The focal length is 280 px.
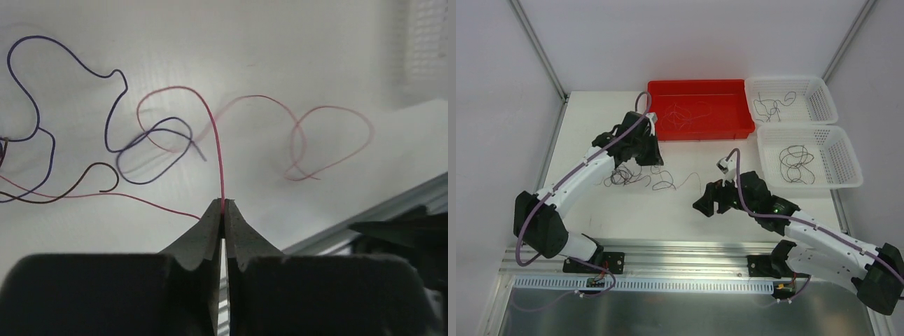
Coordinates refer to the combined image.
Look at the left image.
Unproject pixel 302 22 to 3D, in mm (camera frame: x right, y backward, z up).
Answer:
(91, -322, 178)

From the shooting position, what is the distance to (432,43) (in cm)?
41.2

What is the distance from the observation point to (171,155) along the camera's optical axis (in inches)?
11.82

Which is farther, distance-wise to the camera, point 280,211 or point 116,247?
point 280,211

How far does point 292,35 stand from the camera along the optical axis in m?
0.322

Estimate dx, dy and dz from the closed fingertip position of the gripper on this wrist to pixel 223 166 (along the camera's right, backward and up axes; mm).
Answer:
(0, -183, 25)

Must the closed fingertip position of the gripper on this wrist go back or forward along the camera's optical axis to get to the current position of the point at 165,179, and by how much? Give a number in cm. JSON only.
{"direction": "forward", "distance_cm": 15.6}

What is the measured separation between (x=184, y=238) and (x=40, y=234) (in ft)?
0.804

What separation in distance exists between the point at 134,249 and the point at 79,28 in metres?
0.227

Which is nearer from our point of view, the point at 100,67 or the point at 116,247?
the point at 100,67

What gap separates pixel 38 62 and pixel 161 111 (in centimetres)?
11.1

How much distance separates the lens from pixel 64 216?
0.271m

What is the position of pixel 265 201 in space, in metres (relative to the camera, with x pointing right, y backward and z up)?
(0.054, -0.377, -0.039)

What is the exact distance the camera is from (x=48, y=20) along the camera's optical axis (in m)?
0.222

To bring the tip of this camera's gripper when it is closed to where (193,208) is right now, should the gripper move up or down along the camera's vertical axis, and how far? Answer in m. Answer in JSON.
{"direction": "down", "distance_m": 0.027}

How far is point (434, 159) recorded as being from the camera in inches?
21.09

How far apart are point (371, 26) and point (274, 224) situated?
0.303 metres

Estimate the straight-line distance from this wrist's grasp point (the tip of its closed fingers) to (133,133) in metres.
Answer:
0.166

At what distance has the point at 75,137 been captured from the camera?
0.255 metres

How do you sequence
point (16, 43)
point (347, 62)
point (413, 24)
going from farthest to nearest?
point (413, 24) > point (347, 62) > point (16, 43)

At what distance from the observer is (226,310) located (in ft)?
0.199

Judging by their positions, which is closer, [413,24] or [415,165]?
[413,24]

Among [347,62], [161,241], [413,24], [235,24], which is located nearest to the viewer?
[235,24]

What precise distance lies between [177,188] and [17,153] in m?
0.153

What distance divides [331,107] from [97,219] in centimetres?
32.7

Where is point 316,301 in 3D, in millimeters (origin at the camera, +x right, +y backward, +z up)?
(10, -30, -14)

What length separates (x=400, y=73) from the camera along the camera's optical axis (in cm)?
42.0
